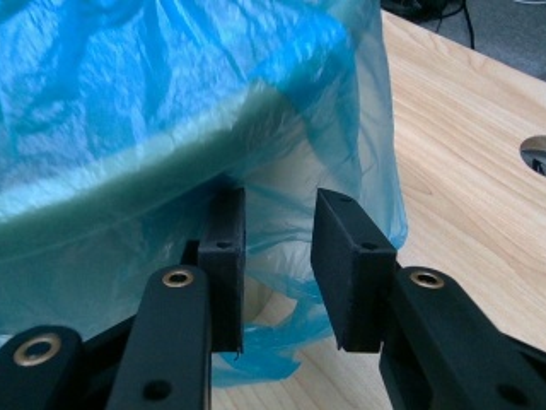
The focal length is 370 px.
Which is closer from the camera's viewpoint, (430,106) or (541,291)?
(541,291)

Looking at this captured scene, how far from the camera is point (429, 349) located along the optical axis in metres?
0.059

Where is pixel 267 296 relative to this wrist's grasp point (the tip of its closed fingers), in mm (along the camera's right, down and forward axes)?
(-4, 54, 133)

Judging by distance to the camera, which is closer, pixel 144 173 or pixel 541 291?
pixel 144 173

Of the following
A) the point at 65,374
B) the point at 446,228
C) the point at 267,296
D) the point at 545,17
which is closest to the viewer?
the point at 65,374

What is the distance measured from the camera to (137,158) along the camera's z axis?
0.075 metres

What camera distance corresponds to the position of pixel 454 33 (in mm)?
1486

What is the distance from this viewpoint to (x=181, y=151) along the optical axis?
0.077 m

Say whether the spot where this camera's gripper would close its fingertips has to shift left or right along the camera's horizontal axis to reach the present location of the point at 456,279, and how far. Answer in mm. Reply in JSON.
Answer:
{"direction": "right", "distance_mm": 123}

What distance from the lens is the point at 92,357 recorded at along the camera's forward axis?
0.203ft

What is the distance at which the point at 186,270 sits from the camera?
71mm

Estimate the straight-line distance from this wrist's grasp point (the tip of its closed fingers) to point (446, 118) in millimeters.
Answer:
297

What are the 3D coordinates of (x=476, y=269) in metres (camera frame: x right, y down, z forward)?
(0.138, 0.044, 0.264)

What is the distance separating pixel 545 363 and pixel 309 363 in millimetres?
180

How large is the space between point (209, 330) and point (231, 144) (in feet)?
0.130

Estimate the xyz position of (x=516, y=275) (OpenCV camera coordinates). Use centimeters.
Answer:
(16.2, 4.8, 26.1)

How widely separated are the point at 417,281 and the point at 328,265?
2.5 centimetres

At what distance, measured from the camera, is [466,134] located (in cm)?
33.8

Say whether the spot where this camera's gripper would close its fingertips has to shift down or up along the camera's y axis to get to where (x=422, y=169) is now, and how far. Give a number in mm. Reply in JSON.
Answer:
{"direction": "up", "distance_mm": 35}

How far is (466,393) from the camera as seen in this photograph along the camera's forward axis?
0.049m

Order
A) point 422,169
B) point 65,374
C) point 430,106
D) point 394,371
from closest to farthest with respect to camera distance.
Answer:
1. point 65,374
2. point 394,371
3. point 422,169
4. point 430,106

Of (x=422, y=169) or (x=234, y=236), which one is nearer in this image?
(x=234, y=236)

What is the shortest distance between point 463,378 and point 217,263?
4.4 cm

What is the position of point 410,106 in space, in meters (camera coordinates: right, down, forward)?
(0.128, -0.093, 0.360)

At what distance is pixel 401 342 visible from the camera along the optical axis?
0.235 ft

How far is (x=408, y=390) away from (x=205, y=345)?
0.126 ft

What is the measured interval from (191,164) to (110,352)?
0.040m
